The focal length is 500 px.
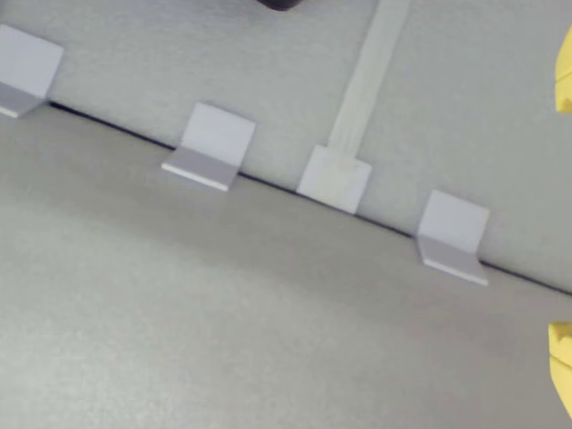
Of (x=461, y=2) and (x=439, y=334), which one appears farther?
(x=461, y=2)

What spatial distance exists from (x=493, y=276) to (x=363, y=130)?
24.2cm

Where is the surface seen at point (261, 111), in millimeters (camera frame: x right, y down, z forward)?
(-30, -128, 623)

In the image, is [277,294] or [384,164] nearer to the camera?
[277,294]

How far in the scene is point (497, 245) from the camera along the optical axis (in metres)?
0.630

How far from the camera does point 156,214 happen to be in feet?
1.679

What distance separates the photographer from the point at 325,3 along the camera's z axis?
0.647 m

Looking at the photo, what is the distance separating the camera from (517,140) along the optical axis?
2.141 feet

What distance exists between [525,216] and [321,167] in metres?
0.265

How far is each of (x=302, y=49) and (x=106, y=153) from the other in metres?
0.273

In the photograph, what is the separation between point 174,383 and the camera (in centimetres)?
40.1

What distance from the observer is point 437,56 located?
657 millimetres

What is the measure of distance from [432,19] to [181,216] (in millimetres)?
419

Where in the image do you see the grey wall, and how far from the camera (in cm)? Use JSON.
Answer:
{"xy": [474, 103], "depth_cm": 65.4}

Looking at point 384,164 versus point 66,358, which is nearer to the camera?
point 66,358

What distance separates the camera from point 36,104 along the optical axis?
1.923ft

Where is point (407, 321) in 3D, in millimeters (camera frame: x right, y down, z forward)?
(124, 109, 509)

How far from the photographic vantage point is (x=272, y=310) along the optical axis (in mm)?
465
